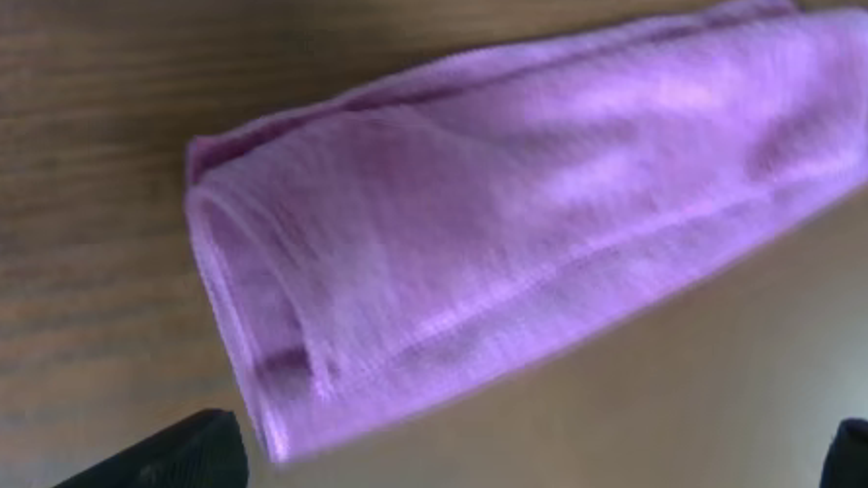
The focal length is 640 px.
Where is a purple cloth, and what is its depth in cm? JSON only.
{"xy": [443, 219], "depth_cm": 20.2}
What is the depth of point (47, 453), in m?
0.169
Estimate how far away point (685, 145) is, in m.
0.264
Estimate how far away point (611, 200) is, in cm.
24.3
